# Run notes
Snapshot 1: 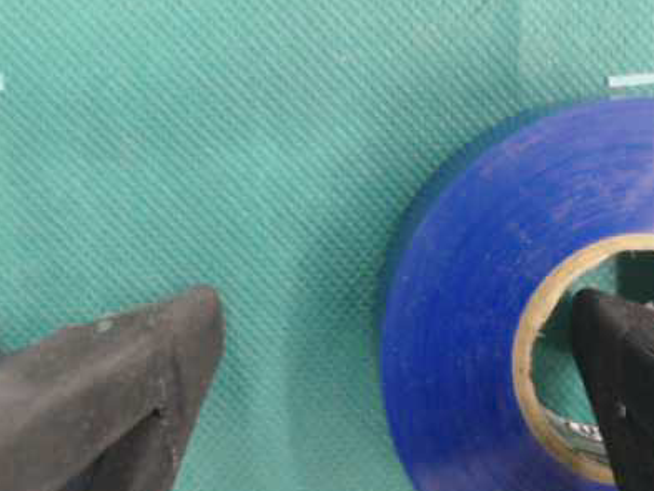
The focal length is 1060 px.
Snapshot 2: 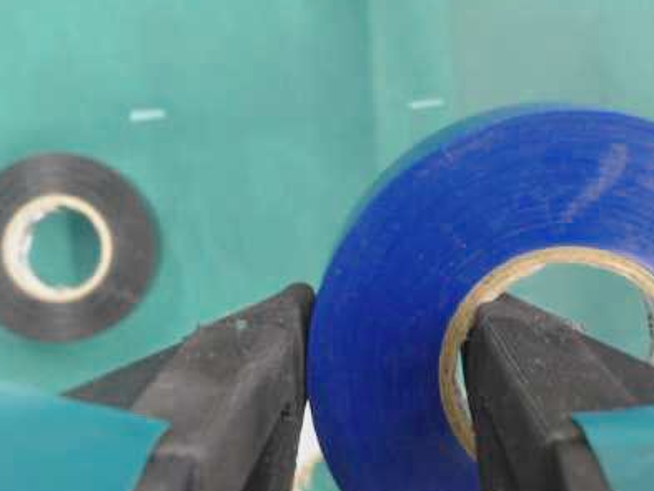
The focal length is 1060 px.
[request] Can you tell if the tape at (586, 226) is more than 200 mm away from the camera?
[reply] No.
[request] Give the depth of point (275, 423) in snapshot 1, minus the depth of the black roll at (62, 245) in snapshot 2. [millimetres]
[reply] -227 mm.
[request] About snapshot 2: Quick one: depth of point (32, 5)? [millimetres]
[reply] About 403 mm.
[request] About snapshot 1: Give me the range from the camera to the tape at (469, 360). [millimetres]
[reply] About 154 mm.
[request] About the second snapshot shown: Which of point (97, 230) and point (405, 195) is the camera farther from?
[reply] Point (97, 230).
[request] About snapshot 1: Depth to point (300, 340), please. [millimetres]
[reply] About 173 mm.
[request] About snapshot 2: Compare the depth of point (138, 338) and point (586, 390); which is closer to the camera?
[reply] Point (586, 390).
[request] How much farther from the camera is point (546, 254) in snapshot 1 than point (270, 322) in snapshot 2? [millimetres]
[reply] 23 mm.
